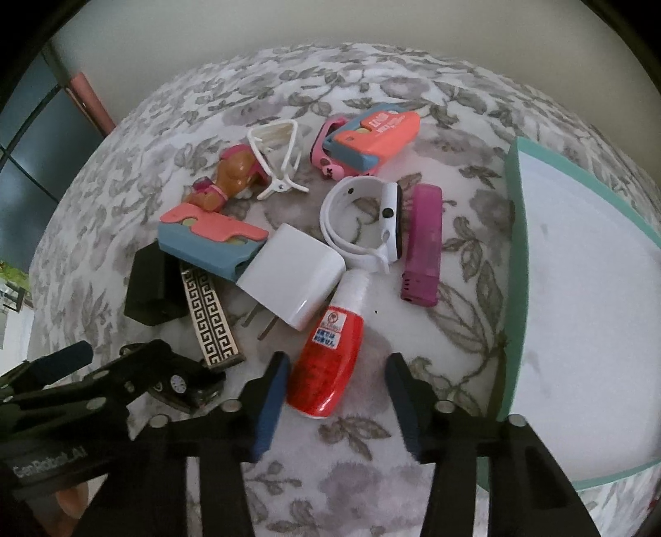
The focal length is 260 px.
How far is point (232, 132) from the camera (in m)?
0.218
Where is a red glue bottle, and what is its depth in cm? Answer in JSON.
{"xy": [322, 371], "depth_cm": 11.2}
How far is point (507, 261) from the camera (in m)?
0.137
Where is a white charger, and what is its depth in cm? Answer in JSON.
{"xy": [294, 271], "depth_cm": 12.4}
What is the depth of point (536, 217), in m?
0.141
